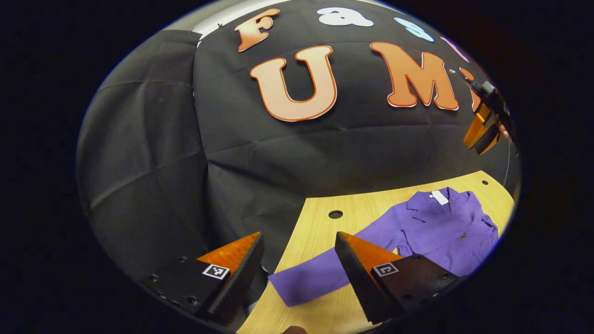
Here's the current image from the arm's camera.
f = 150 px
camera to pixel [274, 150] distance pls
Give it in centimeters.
63.7
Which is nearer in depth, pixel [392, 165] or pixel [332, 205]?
pixel [392, 165]
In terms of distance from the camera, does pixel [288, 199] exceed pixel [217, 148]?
yes
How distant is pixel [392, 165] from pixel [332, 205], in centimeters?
35.1
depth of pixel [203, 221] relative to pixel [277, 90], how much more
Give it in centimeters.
9.1
